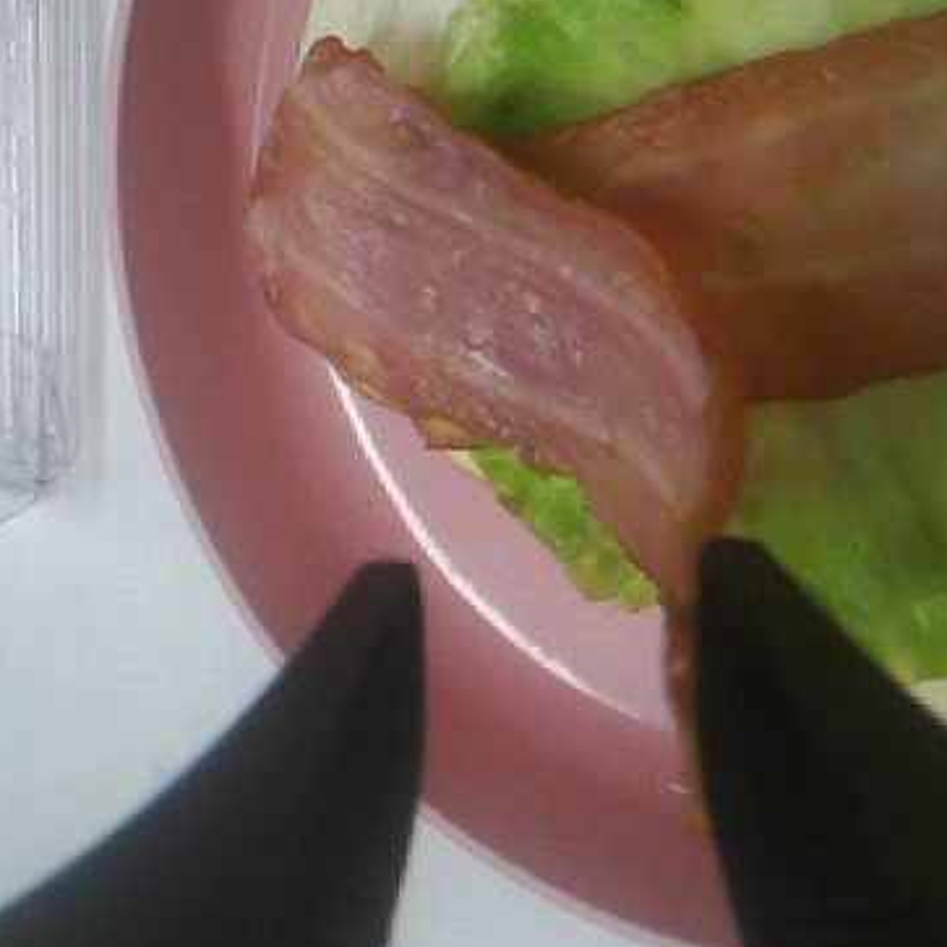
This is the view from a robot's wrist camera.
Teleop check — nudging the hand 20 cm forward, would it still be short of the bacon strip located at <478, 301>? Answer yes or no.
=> no
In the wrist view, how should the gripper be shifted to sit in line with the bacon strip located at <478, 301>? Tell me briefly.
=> That's 0.7 cm to the left and 0.7 cm up.
